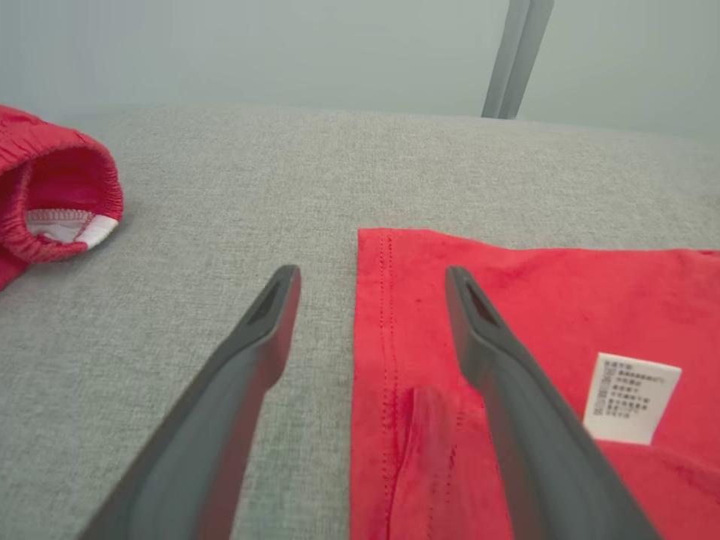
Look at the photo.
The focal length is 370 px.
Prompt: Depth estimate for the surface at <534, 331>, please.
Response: 16.6 centimeters

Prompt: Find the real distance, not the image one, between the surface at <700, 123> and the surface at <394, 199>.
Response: 77.5 centimeters

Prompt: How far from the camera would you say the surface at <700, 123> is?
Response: 64.8 centimeters

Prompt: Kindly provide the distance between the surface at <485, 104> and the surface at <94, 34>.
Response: 66.8 centimeters

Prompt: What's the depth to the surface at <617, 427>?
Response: 12.7 centimeters

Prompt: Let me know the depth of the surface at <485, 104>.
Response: 63.7 centimeters

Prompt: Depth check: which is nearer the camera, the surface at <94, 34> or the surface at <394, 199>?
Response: the surface at <394, 199>

